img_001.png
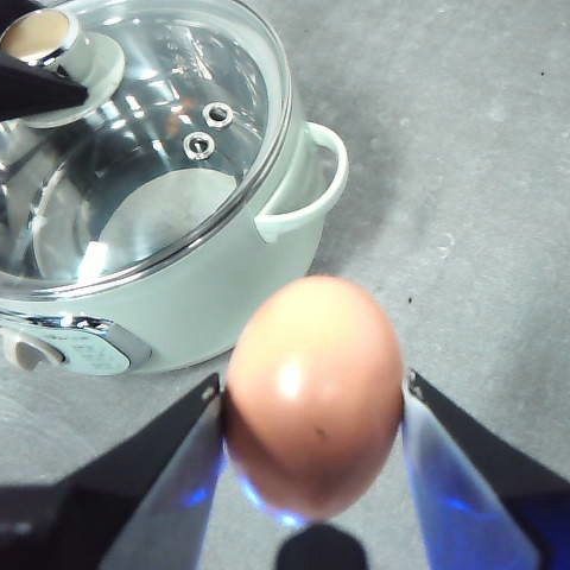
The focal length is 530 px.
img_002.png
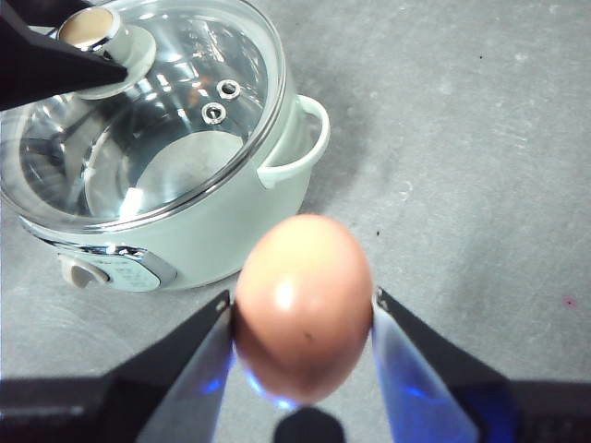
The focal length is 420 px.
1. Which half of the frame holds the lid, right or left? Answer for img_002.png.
left
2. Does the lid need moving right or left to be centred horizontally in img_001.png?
right
